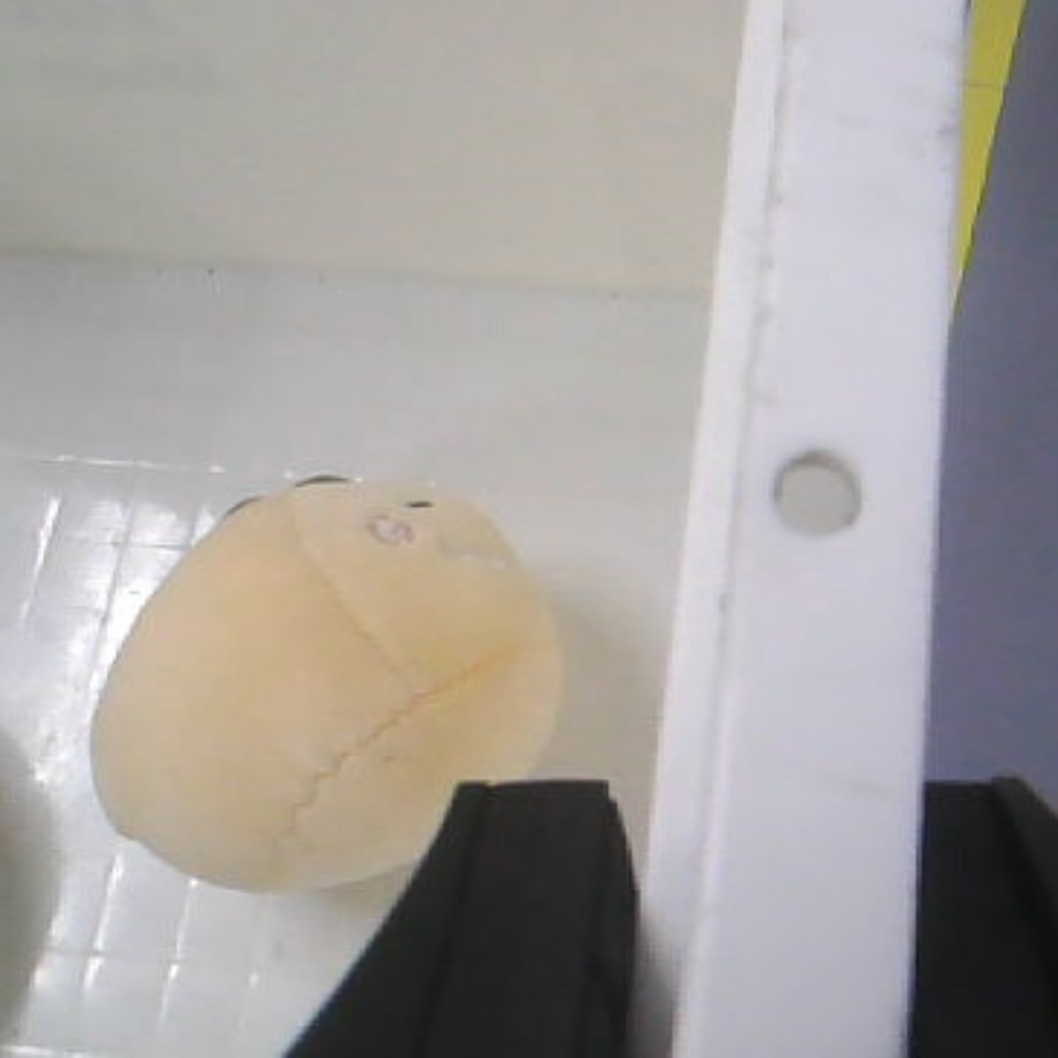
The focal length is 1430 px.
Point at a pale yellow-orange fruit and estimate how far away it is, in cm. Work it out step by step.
Pixel: (346, 656)
Endpoints: (125, 834), (508, 547)
Size in the image = √((508 − 125)² + (834 − 547)²) = 479 px
Actual size ≈ 8.7 cm
Distance = focal length × actual size / size in the image = 1430 × 8.7 / 479 = 26.0 cm
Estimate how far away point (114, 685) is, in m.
0.27
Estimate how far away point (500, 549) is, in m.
0.28
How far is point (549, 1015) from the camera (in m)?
0.08
